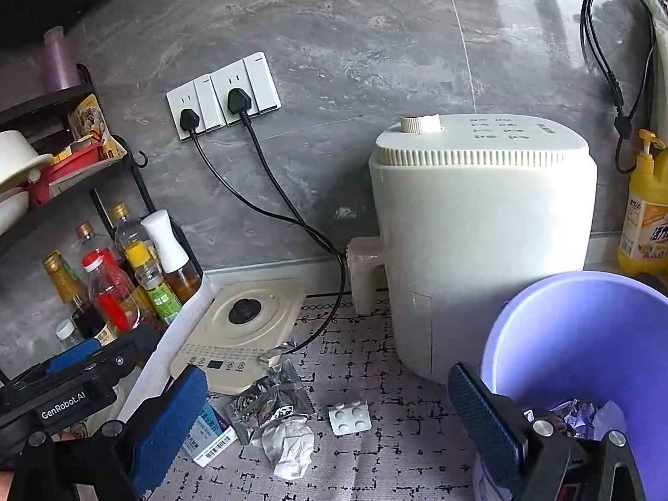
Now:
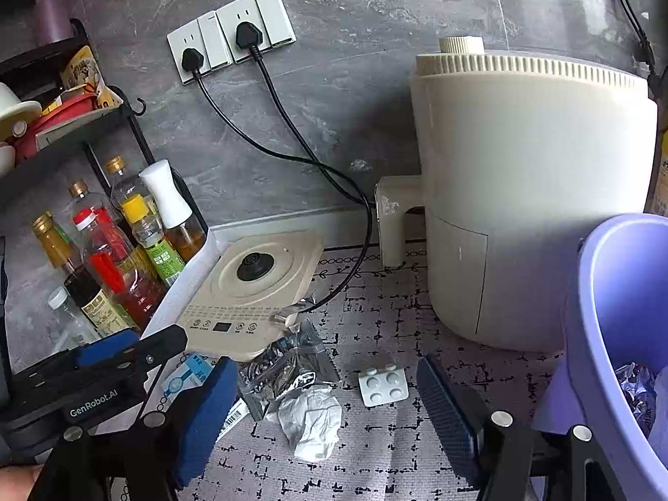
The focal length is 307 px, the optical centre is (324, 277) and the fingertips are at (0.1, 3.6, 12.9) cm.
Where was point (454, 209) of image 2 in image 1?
[406, 275]
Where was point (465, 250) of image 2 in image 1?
[415, 308]
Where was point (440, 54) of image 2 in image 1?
[398, 141]
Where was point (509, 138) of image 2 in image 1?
[448, 220]
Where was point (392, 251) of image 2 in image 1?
[363, 302]
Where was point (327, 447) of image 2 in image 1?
[302, 467]
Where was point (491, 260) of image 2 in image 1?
[439, 317]
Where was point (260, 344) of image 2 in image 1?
[247, 380]
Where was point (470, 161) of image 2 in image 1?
[416, 239]
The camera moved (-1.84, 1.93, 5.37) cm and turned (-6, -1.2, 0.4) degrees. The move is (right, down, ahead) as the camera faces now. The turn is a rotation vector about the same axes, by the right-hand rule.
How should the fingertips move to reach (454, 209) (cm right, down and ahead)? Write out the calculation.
Match in image 1: (406, 275)
Lens distortion: too large to triangulate
Depth ≈ 20.1 cm
Right of the camera ≈ 9.2 cm
Down from the camera ≈ -4.8 cm
Offset = (right, down, depth) - fingertips = (9.2, -4.8, 20.1) - (0.1, 3.6, 12.9) = (9.1, -8.4, 7.2) cm
If I closed now, would that point be between the fingertips? no
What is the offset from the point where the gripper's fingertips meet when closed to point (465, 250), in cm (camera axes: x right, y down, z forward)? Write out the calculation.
Match in image 1: (415, 308)
Lens distortion: too large to triangulate
Depth ≈ 21.3 cm
Right of the camera ≈ 10.5 cm
Down from the camera ≈ -2.0 cm
Offset = (right, down, depth) - fingertips = (10.5, -2.0, 21.3) - (0.1, 3.6, 12.9) = (10.4, -5.6, 8.4) cm
If I closed now, would that point be between the fingertips? no
